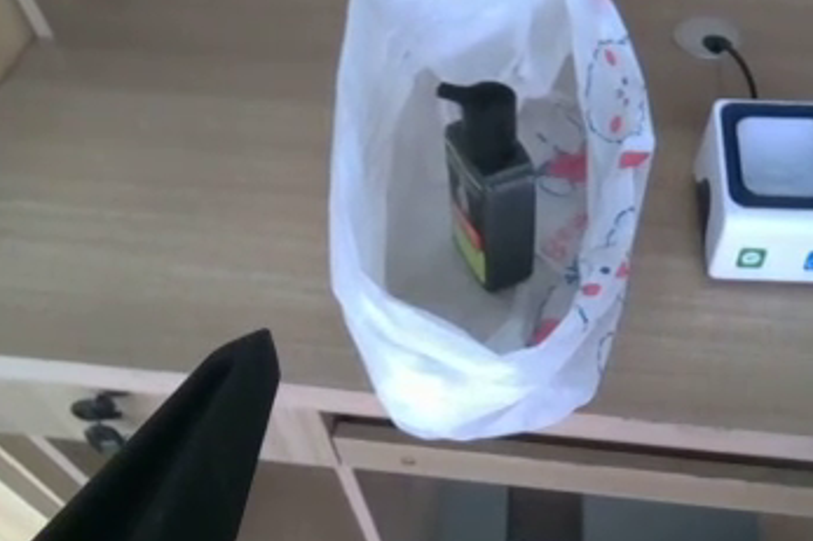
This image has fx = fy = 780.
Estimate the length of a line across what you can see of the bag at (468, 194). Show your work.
True size ≈ 18.7 cm
Opposite edges: (331, 194), (643, 194)
Size in pixels = 643 − 331 = 312 px
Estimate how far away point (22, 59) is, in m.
0.667
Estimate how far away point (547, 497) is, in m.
1.220
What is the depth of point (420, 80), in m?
0.593
